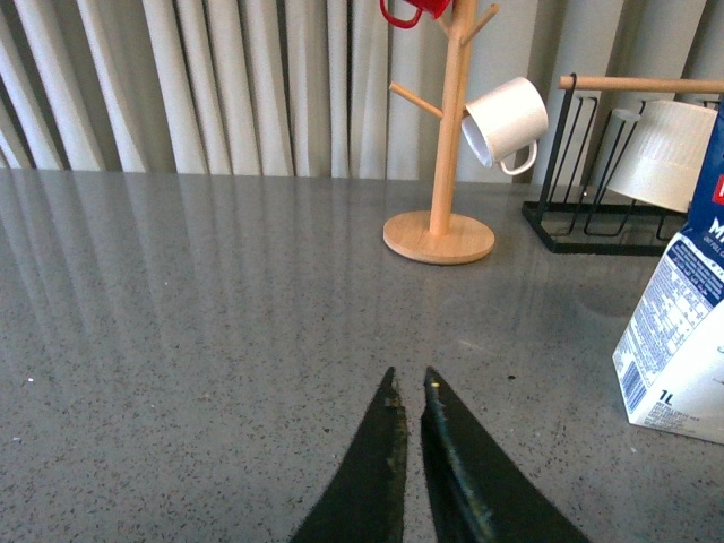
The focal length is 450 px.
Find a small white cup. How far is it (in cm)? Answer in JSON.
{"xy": [506, 123], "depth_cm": 43.4}
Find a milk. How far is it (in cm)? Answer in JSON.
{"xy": [679, 329], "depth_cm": 25.8}
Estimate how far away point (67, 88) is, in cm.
64.9
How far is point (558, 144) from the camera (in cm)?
50.3
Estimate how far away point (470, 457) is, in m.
0.071
